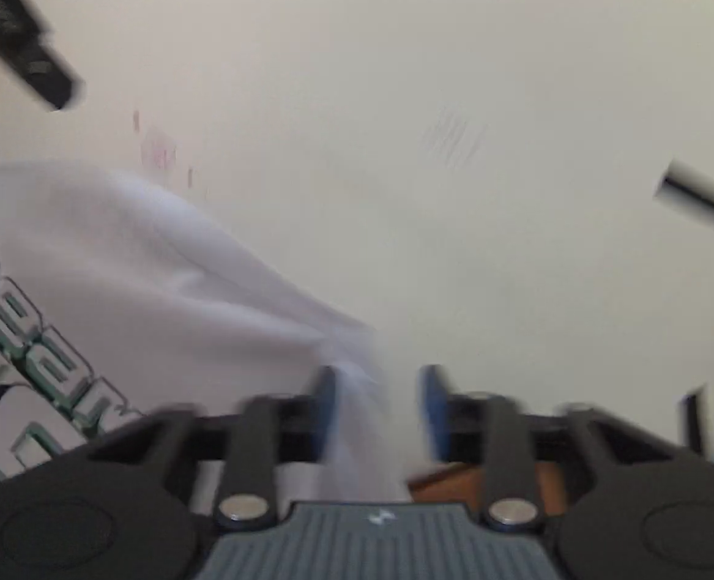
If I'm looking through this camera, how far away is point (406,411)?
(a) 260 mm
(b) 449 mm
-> (a) 260 mm
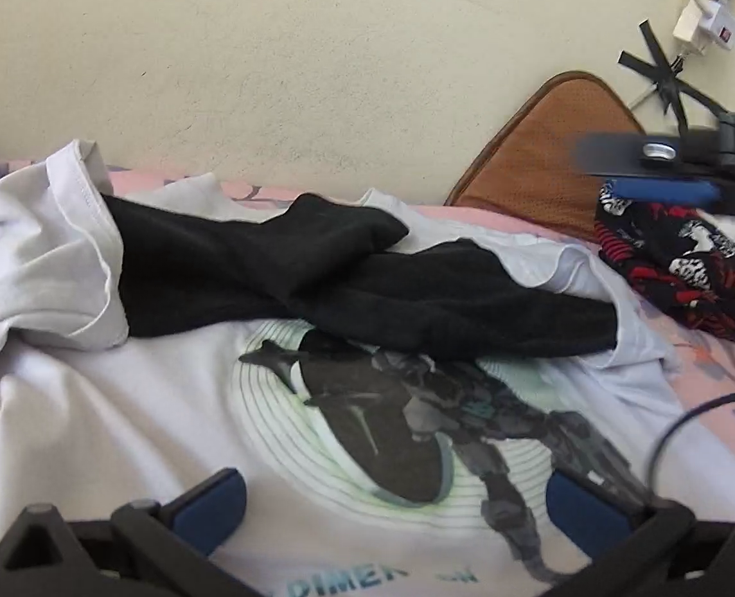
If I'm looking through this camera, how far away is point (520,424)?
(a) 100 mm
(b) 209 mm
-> (b) 209 mm
